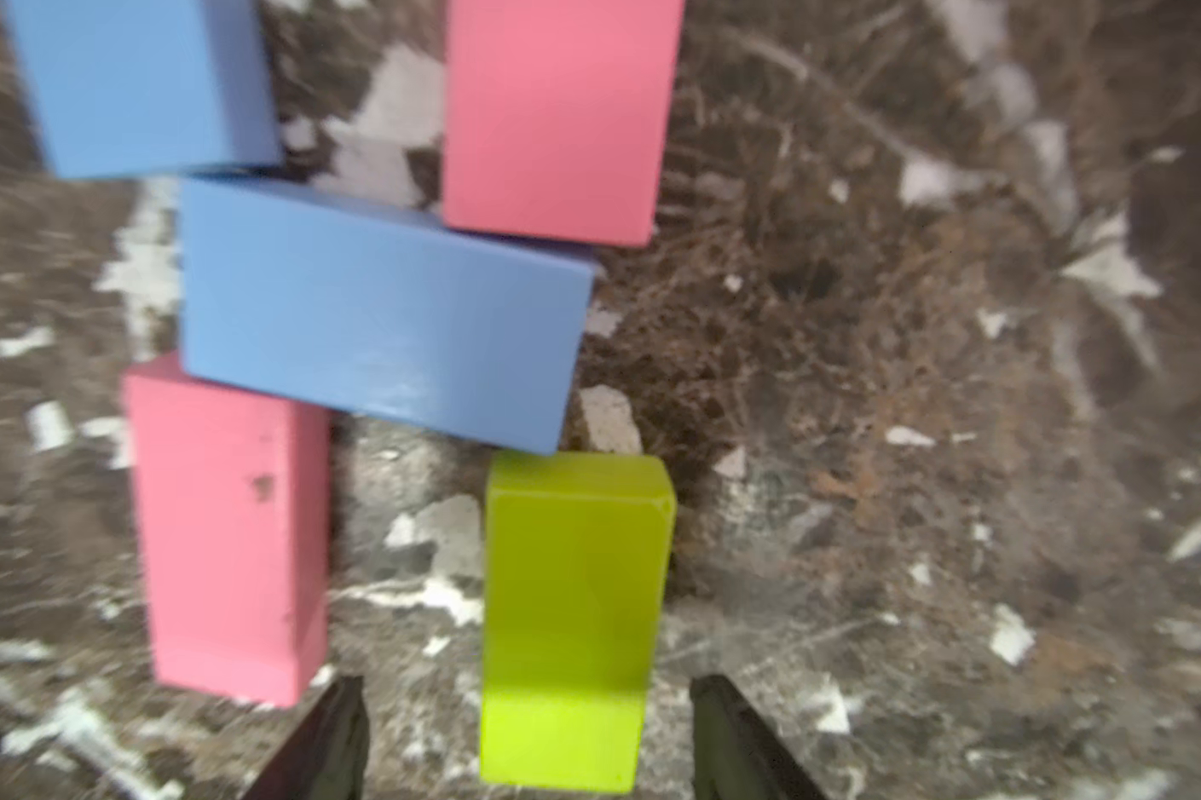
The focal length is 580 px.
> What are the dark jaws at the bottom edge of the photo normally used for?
They are normally used for gripping and picking up objects.
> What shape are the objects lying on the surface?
They are rectangular, box-like shapes with flat sides.
> The yellow-green block near [569, 623] — depth? Report lengths in cm.
9.8 cm.
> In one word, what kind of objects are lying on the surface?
Blocks
> Can you tell whether the yellow-green block near [569, 623] is broader than 1 cm?
Yes.
